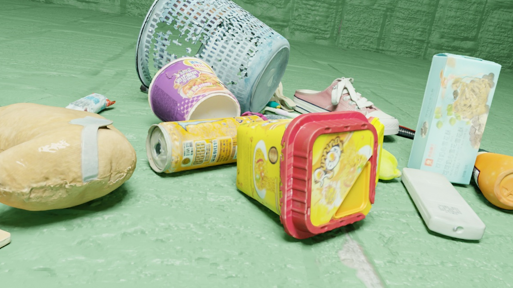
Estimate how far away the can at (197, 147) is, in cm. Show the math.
Opposite edges: (148, 130), (263, 120)
Real size: about 14.0 cm
Size in the image = sqrt((263 - 148)^2 + (130 - 120)^2) = 115 px
Focal length: about 410 px
Distance = focal length * real size / size in the image = 410 * 14.0 / 115 = 49.9 cm
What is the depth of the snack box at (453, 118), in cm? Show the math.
Opposite edges: (480, 58), (449, 181)
Real size: about 17.7 cm
Size in the image = sqrt((480 - 449)^2 + (181 - 58)^2) = 127 px
Distance = focal length * real size / size in the image = 410 * 17.7 / 127 = 57.1 cm
